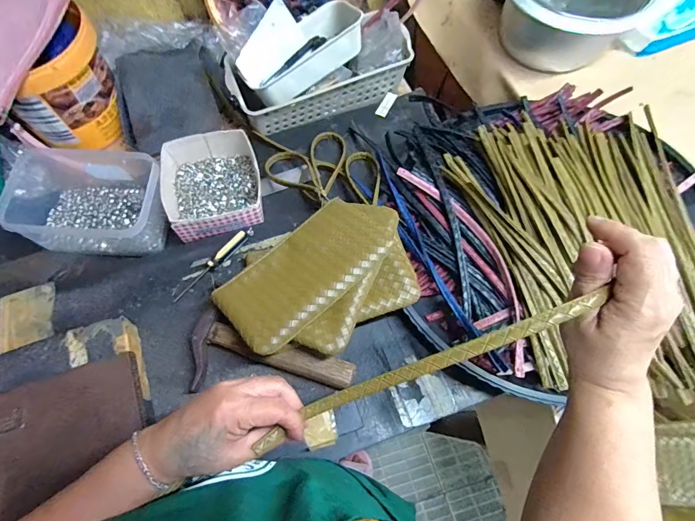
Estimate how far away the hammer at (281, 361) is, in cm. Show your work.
Edge pixels: (194, 371), (356, 367)
True size parallel to the image plane ≈ 19.2 cm
Size in pixels = sqrt((356 - 194)^2 + (371 - 367)^2) = 162 px
Focal length ≈ 360 px
Distance = focal length * true size / size in pixels = 360 * 19.2 / 162 = 42.7 cm
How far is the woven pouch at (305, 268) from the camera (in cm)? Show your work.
Edge pixels: (236, 329), (391, 209)
True size parallel to the image plane ≈ 23.0 cm
Size in pixels = sqrt((391 - 236)^2 + (329 - 209)^2) = 196 px
Distance = focal length * true size / size in pixels = 360 * 23.0 / 196 = 42.2 cm
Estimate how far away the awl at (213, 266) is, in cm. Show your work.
Edge pixels: (173, 297), (251, 230)
True size parallel to the image plane ≈ 13.7 cm
Size in pixels = sqrt((251 - 173)^2 + (297 - 230)^2) = 103 px
Distance = focal length * true size / size in pixels = 360 * 13.7 / 103 = 47.9 cm
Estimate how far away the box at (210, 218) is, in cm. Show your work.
Edge pixels: (196, 134), (220, 234)
True size parallel to the image plane ≈ 15.0 cm
Size in pixels = sqrt((220 - 196)^2 + (234 - 134)^2) = 103 px
Distance = focal length * true size / size in pixels = 360 * 15.0 / 103 = 52.4 cm
